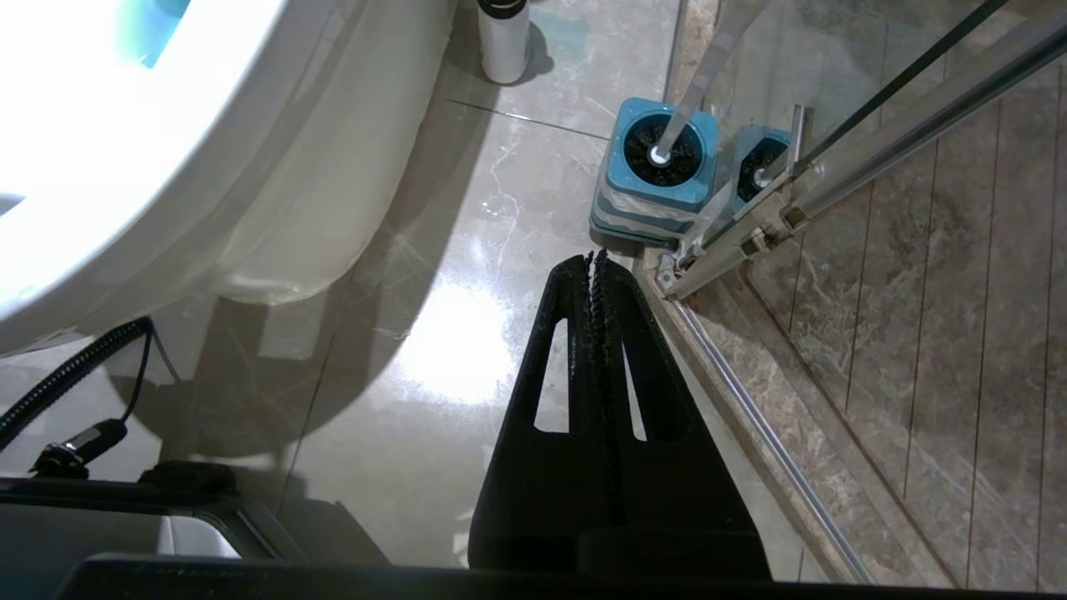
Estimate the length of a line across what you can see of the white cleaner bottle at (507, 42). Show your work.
Actual span ~ 5.7 cm
Edges: (480, 42), (528, 42)
Span in the image = 528 - 480 = 48 px
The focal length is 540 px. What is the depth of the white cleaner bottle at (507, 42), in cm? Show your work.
Depth = focal length * actual span / span in the image = 540 * 5.7 / 48 = 64.1 cm
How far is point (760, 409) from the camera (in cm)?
59.5
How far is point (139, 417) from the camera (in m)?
0.625
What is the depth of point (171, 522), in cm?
36.9
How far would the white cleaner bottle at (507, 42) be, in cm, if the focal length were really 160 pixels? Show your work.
Depth = focal length * actual span / span in the image = 160 * 5.7 / 48 = 19.0 cm
